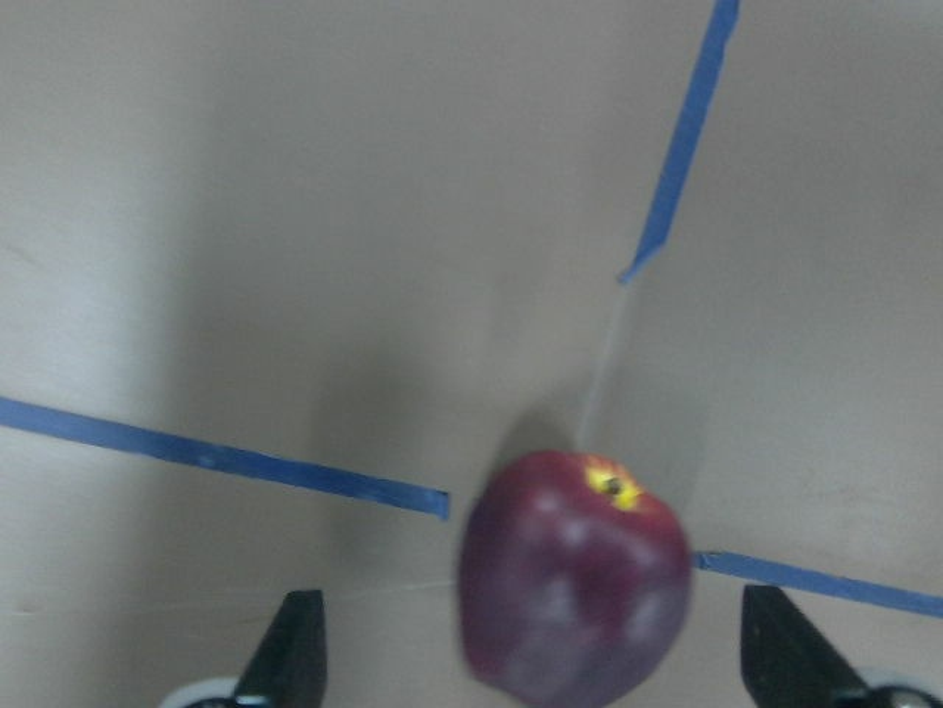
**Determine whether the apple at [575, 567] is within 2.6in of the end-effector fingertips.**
Yes.

